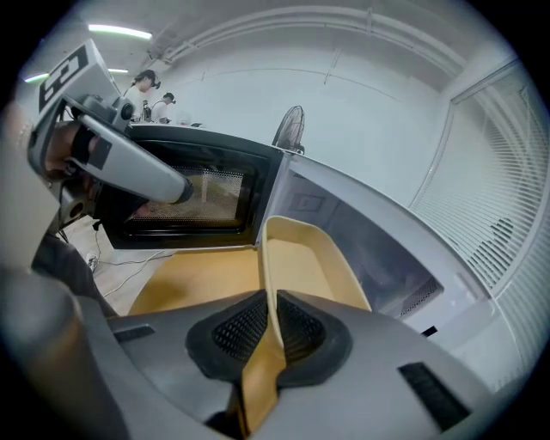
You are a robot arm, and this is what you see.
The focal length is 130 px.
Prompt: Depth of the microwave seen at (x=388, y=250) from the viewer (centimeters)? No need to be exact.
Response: About 30 cm.

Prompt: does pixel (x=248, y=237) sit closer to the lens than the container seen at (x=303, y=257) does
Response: No

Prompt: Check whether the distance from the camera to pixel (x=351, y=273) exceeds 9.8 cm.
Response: Yes

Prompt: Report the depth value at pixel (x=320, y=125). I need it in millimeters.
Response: Around 1162 mm.

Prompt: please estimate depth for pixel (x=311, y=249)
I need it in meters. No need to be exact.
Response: Its depth is about 0.20 m.

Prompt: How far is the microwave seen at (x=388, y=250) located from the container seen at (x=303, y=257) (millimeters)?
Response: Estimated: 308 mm.

